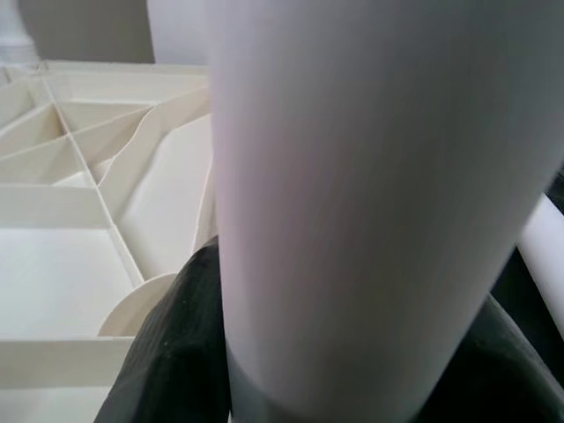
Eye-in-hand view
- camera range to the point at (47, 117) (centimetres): 35
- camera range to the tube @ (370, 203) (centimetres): 5
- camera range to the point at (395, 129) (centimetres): 4
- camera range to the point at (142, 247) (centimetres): 21
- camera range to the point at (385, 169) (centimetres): 4
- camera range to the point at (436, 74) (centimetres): 4
